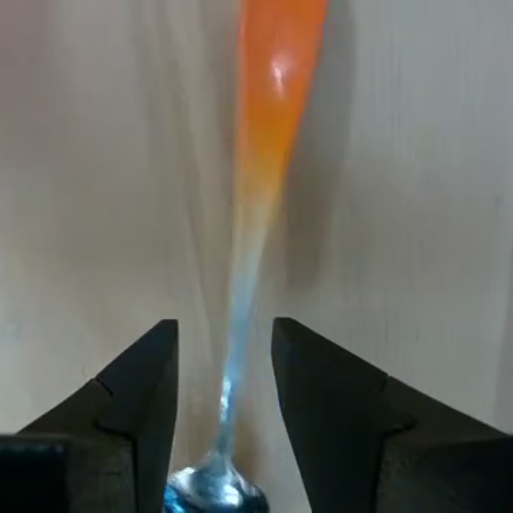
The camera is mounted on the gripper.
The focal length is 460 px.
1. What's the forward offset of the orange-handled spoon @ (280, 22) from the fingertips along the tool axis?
Roughly 0.6 centimetres ahead of the tips.
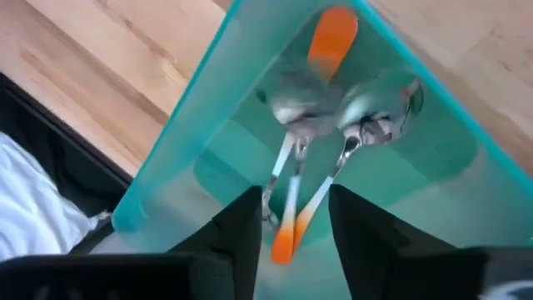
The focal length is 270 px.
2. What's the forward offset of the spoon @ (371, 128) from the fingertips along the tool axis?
Roughly 4.1 centimetres ahead of the tips.
